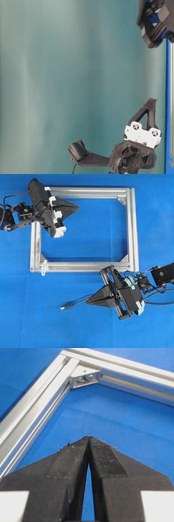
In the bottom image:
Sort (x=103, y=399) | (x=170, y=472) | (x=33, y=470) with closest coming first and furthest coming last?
(x=33, y=470), (x=170, y=472), (x=103, y=399)

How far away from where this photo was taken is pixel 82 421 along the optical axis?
28.9 cm

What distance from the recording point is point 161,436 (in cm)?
28.1

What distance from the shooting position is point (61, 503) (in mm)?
67

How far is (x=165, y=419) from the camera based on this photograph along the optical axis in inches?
11.75

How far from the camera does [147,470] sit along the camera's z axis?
0.274 feet

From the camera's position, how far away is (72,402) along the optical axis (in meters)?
0.309

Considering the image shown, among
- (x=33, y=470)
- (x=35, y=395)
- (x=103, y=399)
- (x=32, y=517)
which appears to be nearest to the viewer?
(x=32, y=517)

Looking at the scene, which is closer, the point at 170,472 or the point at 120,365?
the point at 170,472

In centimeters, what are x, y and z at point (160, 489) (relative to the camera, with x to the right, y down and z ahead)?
(2.0, 1.5, 7.2)

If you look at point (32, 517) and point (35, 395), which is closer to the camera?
point (32, 517)

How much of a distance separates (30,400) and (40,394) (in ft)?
0.051

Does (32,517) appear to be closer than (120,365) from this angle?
Yes

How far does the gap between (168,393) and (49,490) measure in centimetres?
27.0

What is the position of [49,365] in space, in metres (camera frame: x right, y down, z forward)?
(-0.046, -0.087, 0.321)

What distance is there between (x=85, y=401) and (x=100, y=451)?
0.674 feet

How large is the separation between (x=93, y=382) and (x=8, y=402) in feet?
0.353

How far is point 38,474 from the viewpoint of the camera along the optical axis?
0.081 metres

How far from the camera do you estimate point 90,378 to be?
322 millimetres

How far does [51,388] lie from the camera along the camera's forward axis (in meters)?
0.293

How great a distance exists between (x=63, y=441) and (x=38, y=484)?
195 millimetres

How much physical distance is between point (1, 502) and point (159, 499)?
41 mm

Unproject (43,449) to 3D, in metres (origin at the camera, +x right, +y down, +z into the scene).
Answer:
(-0.044, 0.015, 0.261)
